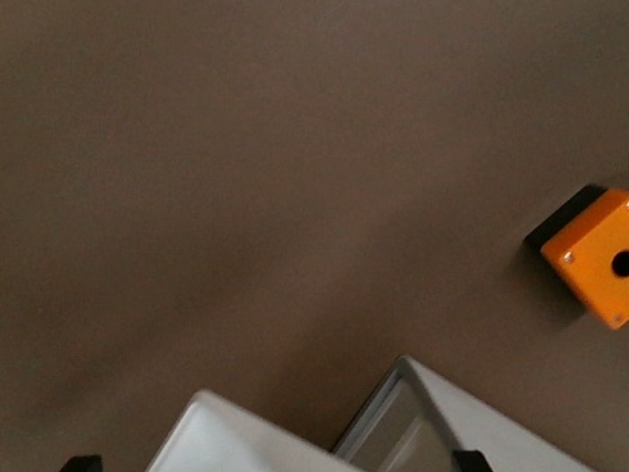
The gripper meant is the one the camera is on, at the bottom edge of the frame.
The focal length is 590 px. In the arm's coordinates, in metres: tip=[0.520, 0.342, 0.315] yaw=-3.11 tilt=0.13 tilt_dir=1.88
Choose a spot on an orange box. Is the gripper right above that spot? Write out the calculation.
Orange box: at (614, 254)
Going straight down, the gripper lands at: (285, 228)
Error right in the image ≈ 0.242 m
Error up in the image ≈ -0.013 m
Image right, in the arm's axes = (cos(yaw), sin(yaw)) = (cos(-3.11), sin(-3.11)) = (-1.000, -0.032)
Image up, in the arm's axes = (-sin(yaw), cos(yaw)) = (0.032, -1.000)
Move = error right * image right + error up * image up = 0.242 * (-1.000, -0.032) + (-0.013) * (0.032, -1.000) = (-0.242, 0.005) m
New position = tip + move = (0.520, 0.342) + (-0.242, 0.005) = (0.278, 0.347) m
Distance to move = sqrt((-0.242)^2 + 0.005^2) = 0.242 m
Lined up (within 0.02 m)? 0.242 >= 0.02, so no
